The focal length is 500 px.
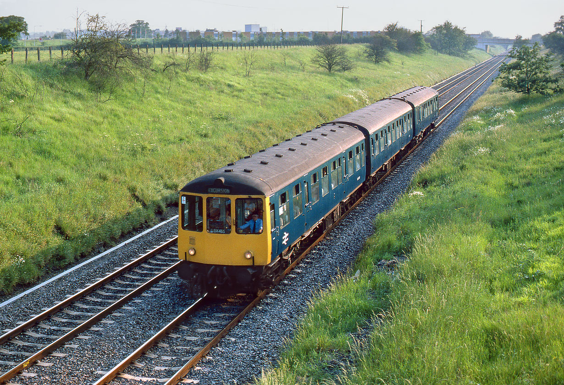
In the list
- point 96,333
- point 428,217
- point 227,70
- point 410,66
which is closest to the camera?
point 96,333

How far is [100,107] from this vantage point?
24.8 m

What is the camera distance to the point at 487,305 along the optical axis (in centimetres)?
812

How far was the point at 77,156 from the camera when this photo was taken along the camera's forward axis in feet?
62.8

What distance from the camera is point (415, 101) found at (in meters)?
27.2

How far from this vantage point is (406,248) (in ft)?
40.8

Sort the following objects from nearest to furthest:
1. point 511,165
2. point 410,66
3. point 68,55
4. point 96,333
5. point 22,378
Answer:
point 22,378 → point 96,333 → point 511,165 → point 68,55 → point 410,66

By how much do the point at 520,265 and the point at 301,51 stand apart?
5871 cm

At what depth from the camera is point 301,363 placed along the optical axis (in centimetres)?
759

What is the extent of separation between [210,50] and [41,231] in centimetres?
4128

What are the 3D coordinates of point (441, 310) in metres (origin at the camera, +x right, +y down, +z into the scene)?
(2.57, 1.89, 7.96)

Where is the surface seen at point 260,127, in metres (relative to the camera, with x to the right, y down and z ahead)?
(-1.23, -3.69, 28.02)

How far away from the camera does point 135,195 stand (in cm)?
1767

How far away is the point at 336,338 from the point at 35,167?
13630mm

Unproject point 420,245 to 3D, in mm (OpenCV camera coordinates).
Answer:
(3161, 1207, 11297)

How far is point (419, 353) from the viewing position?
664cm

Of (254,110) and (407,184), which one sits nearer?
(407,184)

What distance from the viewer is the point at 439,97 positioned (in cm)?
4872

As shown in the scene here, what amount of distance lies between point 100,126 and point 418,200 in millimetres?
14607

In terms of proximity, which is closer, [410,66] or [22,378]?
[22,378]

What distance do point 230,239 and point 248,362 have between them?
278cm

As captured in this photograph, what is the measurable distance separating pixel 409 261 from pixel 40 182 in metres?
12.4

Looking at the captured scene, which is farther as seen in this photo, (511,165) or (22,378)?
(511,165)
